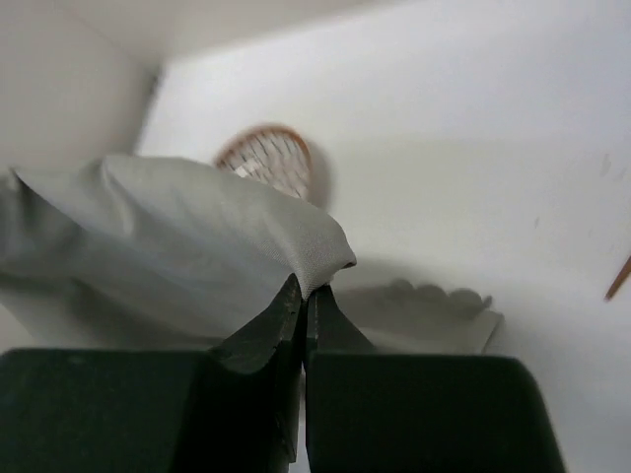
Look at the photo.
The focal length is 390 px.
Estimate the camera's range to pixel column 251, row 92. 69.4 cm
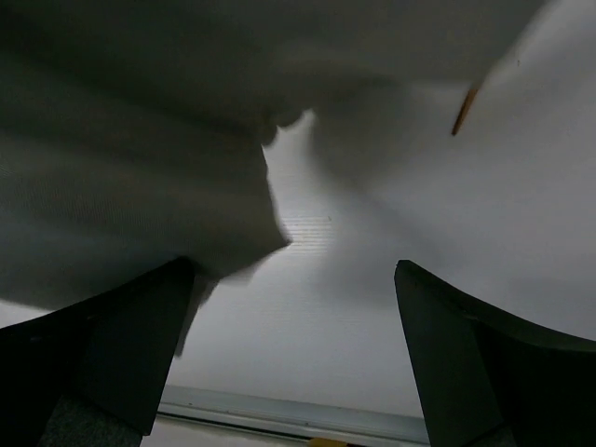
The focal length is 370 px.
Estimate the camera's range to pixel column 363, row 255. 37.2 cm
